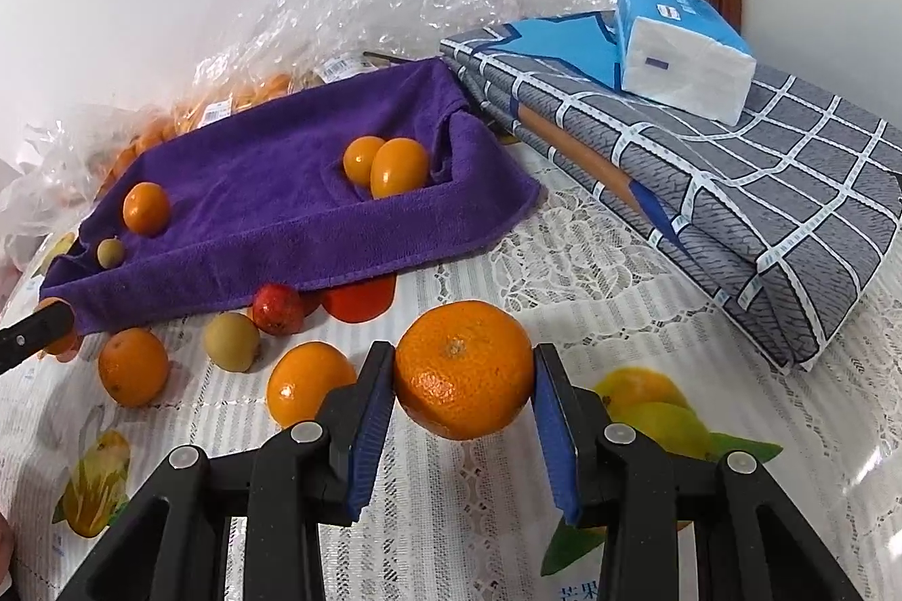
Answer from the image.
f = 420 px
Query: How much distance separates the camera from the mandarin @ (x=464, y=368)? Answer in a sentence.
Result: The estimated depth of the mandarin @ (x=464, y=368) from the camera is 9.9 cm.
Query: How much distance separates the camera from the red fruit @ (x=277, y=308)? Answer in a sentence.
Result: The estimated depth of the red fruit @ (x=277, y=308) from the camera is 17.0 cm.
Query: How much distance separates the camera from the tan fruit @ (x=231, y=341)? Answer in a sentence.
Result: The estimated depth of the tan fruit @ (x=231, y=341) from the camera is 15.8 cm.
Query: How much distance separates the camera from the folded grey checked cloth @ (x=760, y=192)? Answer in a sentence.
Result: The estimated depth of the folded grey checked cloth @ (x=760, y=192) from the camera is 15.9 cm.
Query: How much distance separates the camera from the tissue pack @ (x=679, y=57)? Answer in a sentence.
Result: The estimated depth of the tissue pack @ (x=679, y=57) from the camera is 21.3 cm.
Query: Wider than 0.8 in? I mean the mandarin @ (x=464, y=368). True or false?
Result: true
